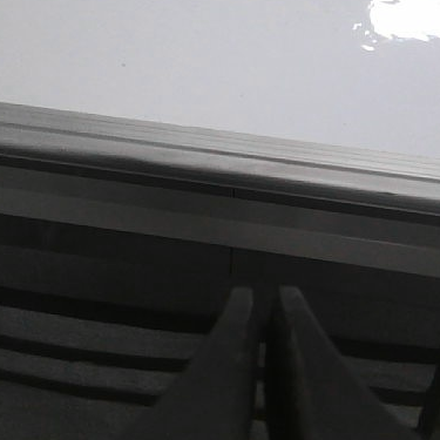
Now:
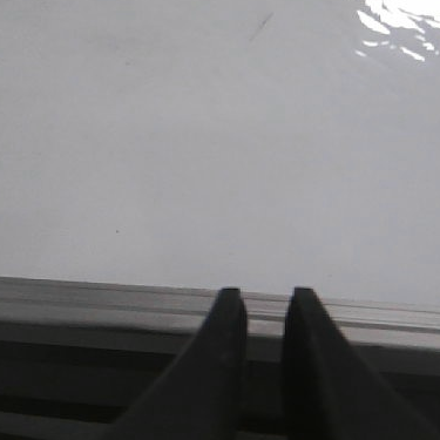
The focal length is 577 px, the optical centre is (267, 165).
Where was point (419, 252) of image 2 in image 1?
[438, 106]
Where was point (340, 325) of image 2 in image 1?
[350, 172]
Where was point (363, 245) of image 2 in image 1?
[380, 96]
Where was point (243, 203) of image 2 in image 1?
[258, 46]
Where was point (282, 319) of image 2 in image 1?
[289, 162]
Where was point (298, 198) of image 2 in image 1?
[316, 45]
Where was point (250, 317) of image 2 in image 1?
[258, 158]
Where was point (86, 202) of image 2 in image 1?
[92, 34]
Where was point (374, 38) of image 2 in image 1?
out of view
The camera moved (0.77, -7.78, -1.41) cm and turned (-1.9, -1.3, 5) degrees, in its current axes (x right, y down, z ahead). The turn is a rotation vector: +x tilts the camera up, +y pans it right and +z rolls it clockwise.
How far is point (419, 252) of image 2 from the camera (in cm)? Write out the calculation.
Same point in image 1: (438, 106)
Lens distortion: small
With the camera's turn undone = (438, 106) rotated by (1.9, 1.3, -5) degrees = (446, 71)
Shift in y = 71 - 252 = -181 px
Pixels from centre = 71 - 165 = -94 px
Depth = (focal length * move down - pixels from centre * move ahead) / shift = (577 * (-7.78) - (-94) * (-1.41)) / (-181) = (-4489.06 - 132.54) / (-181) = -4621.6 / (-181) = 25.5 cm
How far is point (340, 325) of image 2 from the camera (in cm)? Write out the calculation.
Same point in image 1: (350, 172)
Lens distortion: small
With the camera's turn undone = (350, 172) rotated by (1.9, 1.3, -5) degrees = (363, 145)
Shift in y = 145 - 325 = -180 px
Pixels from centre = 145 - 165 = -20 px
Depth = (focal length * move down - pixels from centre * move ahead) / shift = (577 * (-7.78) - (-20) * (-1.41)) / (-180) = (-4489.06 - 28.2) / (-180) = -4517.26 / (-180) = 25.1 cm
